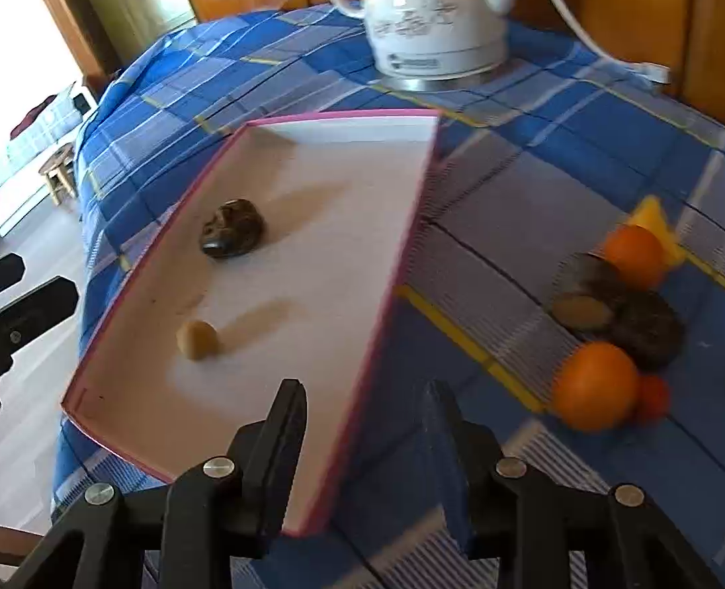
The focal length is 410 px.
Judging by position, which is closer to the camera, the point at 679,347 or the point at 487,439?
the point at 487,439

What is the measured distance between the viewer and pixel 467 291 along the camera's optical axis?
227 millimetres

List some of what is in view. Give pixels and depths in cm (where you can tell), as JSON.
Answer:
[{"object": "small red fruit", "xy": [653, 396], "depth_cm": 15.0}, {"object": "small pale yellow fruit", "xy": [198, 339], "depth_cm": 22.6}, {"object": "pink-rimmed white tray", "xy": [399, 243]}, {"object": "dark brown round fruit", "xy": [233, 227], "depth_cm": 26.7}]

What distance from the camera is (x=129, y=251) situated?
1.081 feet

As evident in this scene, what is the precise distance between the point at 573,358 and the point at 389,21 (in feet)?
1.118

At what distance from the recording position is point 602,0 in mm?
304

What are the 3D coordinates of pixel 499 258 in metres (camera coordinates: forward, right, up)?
(0.235, 0.083, 0.021)

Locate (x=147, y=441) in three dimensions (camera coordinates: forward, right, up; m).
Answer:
(0.211, -0.130, -0.090)

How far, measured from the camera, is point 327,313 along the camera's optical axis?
23.6 cm

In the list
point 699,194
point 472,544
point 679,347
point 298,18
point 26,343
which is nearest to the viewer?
point 472,544

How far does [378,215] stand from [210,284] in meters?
0.126

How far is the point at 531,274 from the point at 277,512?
0.199 m

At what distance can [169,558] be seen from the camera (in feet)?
0.166

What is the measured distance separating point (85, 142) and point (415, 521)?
0.806 metres

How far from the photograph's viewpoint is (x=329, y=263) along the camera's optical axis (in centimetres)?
25.8

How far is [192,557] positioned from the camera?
0.170 ft

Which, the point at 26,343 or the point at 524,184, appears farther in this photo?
the point at 524,184

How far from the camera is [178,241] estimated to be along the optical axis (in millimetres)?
297
